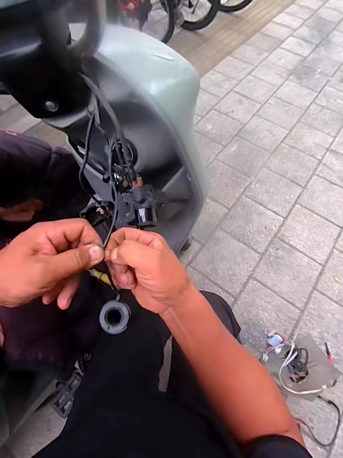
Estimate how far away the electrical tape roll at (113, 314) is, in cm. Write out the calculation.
Edge pixels: (114, 299), (114, 335)
True size: about 5.6 cm
Size in the image = 335 - 299 = 36 px
Focal length: about 250 px
Distance = focal length * true size / size in the image = 250 * 5.6 / 36 = 38.9 cm
